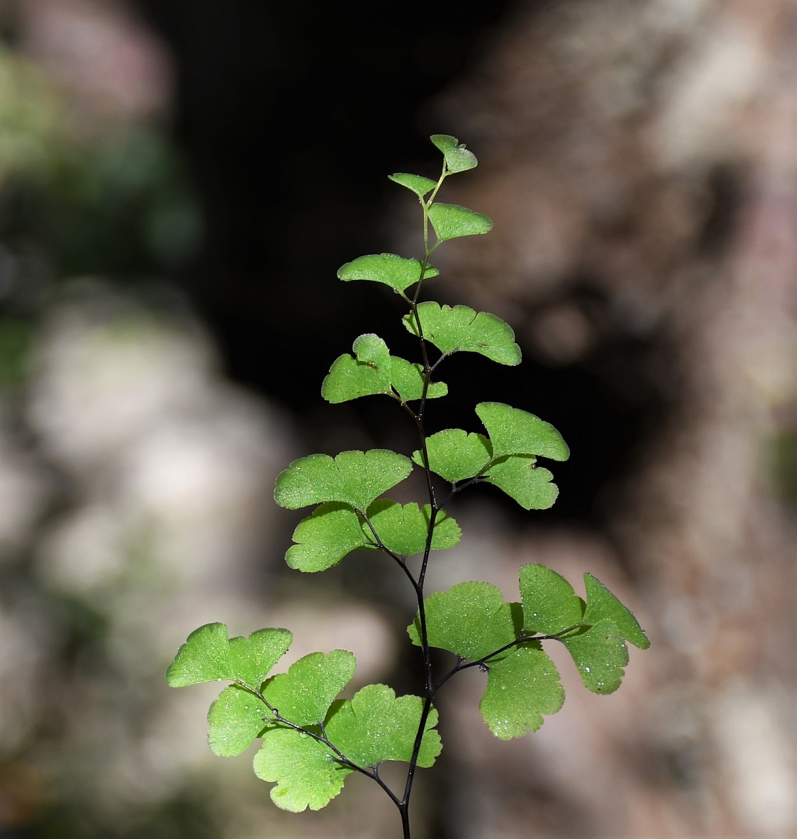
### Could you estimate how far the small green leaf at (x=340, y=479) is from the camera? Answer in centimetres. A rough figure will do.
About 13 cm

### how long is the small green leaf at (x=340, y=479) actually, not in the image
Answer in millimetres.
About 15 mm

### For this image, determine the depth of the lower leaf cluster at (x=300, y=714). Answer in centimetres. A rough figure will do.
About 13 cm

